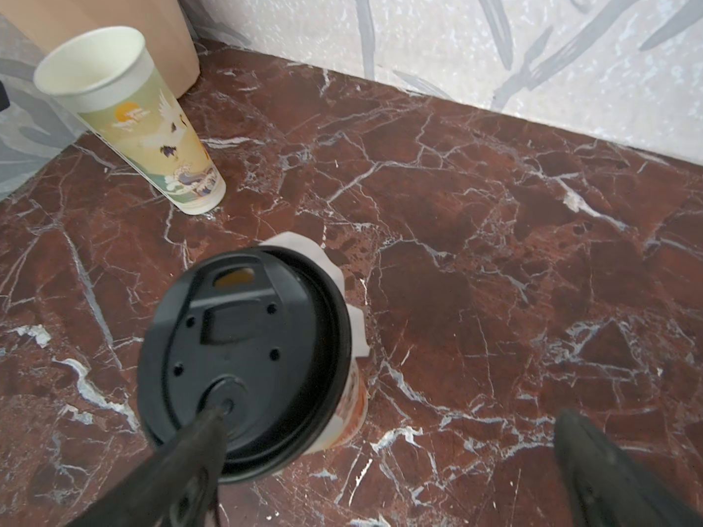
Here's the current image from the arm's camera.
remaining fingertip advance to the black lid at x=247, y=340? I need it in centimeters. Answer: 3.6 centimeters.
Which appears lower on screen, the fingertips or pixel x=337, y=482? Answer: Pixel x=337, y=482.
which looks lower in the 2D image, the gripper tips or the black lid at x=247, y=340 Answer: The gripper tips.
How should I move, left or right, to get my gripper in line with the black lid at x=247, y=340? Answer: Left.
